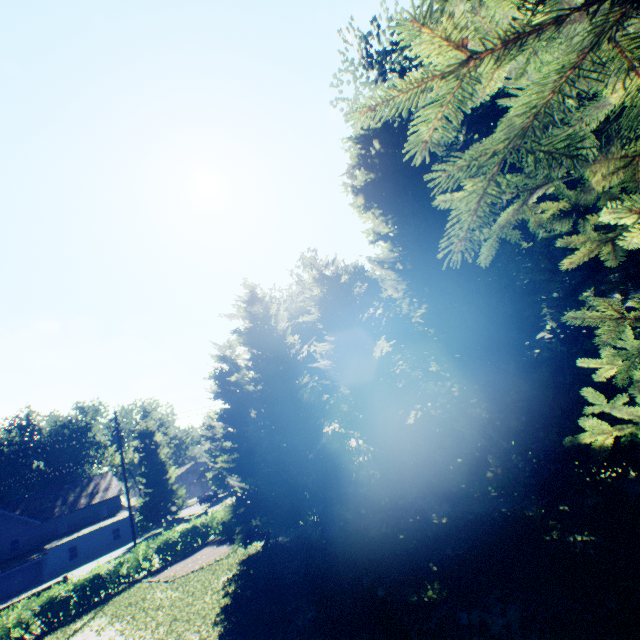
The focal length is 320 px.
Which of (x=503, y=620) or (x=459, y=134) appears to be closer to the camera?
(x=503, y=620)

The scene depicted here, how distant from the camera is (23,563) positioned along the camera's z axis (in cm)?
3875

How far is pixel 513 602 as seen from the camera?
22.5ft

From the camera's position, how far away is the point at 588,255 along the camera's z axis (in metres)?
4.15

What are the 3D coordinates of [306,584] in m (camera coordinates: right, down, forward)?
(-0.48, 9.38, 11.35)

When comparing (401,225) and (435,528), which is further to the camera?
(435,528)

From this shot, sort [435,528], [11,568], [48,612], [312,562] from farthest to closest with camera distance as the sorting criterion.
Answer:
1. [11,568]
2. [48,612]
3. [312,562]
4. [435,528]

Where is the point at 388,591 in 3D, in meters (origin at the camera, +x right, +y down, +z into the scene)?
(1.93, 7.64, 9.00)

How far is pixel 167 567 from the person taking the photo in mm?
22125

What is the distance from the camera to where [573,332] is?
360 inches

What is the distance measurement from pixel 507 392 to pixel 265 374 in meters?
10.9

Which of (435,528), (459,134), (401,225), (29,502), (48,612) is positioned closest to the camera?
(401,225)

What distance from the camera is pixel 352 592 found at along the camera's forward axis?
9719 mm

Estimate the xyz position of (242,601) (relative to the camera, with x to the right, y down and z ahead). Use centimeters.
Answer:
(-292, 1059, 1204)

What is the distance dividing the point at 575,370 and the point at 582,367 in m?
0.93

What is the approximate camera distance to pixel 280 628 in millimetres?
9344

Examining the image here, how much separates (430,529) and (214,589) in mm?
10103

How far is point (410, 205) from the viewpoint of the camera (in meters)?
11.2

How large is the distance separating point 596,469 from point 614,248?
10.1 m

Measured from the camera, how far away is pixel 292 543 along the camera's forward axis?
16.7m

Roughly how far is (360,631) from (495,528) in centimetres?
525

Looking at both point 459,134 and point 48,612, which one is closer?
point 459,134

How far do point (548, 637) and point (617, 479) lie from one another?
23.8ft
